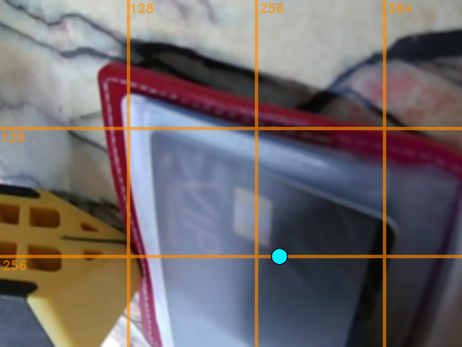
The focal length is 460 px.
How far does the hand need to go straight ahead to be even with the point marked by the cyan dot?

0.5 centimeters.

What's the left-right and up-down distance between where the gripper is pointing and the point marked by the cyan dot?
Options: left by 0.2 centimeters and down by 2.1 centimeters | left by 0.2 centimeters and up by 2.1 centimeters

left by 0.2 centimeters and up by 2.1 centimeters

